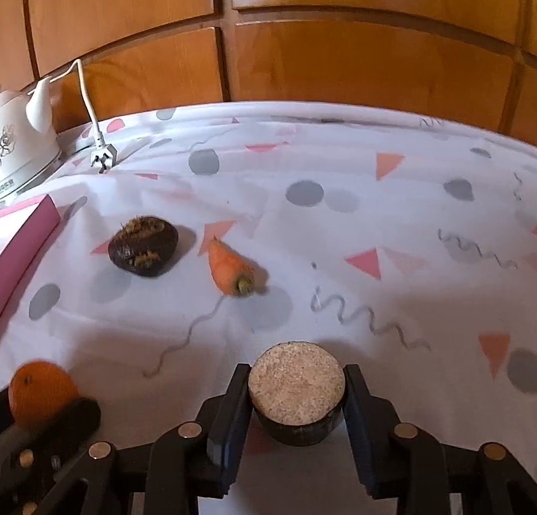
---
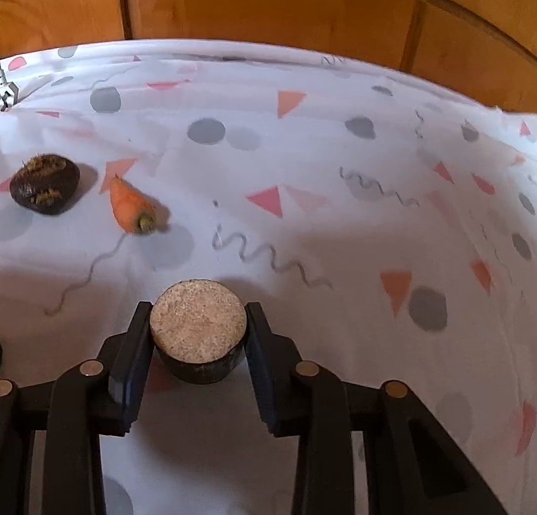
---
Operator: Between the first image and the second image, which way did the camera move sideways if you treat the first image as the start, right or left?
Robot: Right.
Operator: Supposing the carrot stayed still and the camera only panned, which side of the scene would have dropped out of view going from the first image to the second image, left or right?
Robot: Left.
